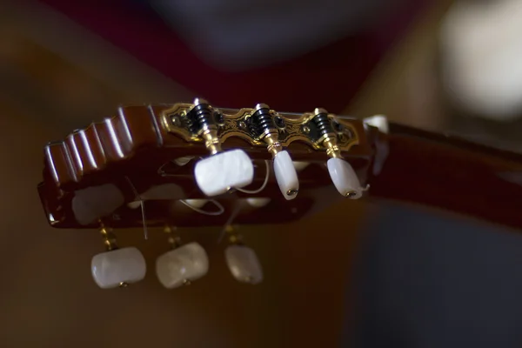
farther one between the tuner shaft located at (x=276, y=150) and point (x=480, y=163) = Point (x=480, y=163)
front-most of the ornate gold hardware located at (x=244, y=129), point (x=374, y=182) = The ornate gold hardware located at (x=244, y=129)
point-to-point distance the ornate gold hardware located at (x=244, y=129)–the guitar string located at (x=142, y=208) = 71 mm
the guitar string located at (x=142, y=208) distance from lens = 406 mm
